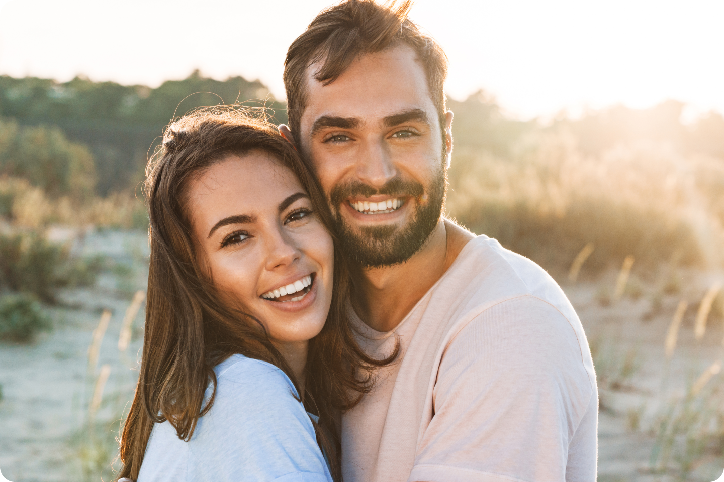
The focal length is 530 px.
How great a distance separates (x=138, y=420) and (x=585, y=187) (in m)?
9.24

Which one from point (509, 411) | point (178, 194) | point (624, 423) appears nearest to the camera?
point (509, 411)

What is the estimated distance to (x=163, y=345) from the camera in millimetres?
2113

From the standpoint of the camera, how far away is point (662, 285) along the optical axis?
7664 mm

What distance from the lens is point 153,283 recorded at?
86.0 inches

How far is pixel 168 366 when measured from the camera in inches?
80.1

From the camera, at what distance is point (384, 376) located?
2.23 meters

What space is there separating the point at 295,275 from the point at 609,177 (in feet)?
33.3

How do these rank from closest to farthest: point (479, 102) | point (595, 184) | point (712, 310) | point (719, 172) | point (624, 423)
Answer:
point (624, 423) → point (712, 310) → point (595, 184) → point (719, 172) → point (479, 102)

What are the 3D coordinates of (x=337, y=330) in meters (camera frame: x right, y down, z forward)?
(-0.12, 0.42, 2.45)

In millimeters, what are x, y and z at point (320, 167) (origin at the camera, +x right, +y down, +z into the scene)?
(-201, -354, 2545)

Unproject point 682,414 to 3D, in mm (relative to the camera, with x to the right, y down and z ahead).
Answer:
(2790, 1516, 4574)

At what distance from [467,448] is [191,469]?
0.87 metres

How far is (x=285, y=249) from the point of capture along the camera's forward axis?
2111 mm

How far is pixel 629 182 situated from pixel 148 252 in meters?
9.63

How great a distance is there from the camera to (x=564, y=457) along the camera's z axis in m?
1.61

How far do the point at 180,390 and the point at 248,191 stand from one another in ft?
2.64

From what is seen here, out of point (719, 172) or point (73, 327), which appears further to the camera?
point (719, 172)

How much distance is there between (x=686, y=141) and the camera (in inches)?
1261

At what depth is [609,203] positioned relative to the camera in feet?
29.8

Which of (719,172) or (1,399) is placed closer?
(1,399)

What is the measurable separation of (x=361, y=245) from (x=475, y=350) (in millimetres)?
956

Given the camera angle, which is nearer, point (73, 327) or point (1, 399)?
point (1, 399)
